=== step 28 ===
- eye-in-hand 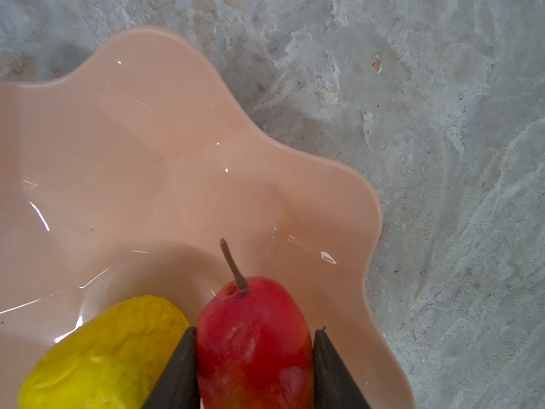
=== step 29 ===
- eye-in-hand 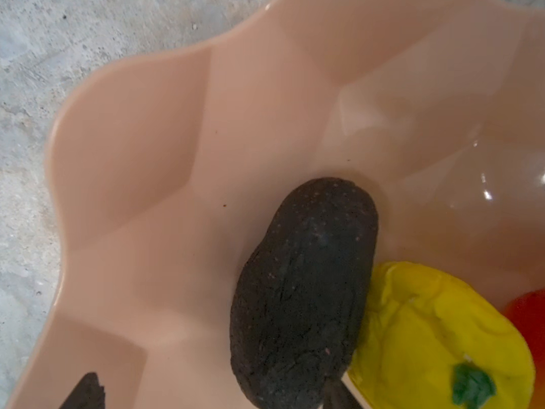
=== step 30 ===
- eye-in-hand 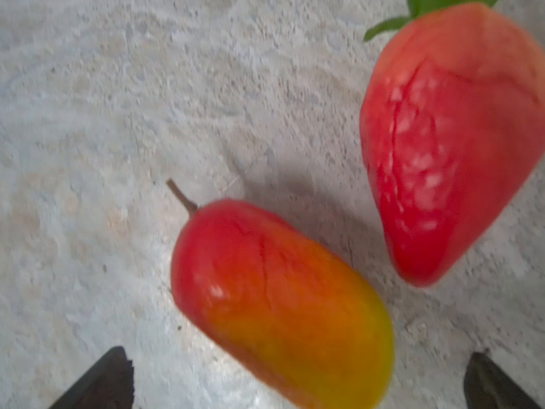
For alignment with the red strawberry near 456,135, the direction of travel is right.
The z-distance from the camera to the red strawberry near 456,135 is 85 mm.
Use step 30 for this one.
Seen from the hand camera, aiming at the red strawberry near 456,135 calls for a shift up.
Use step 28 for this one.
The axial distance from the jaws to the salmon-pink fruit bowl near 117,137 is 54 mm.
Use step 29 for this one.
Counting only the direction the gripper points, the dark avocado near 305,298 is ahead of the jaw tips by 31 mm.
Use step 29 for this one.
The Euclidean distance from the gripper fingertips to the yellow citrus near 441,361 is 76 mm.
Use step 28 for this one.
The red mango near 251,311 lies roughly 24 mm from the fingertips.
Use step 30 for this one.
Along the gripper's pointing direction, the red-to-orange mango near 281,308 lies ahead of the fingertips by 13 mm.
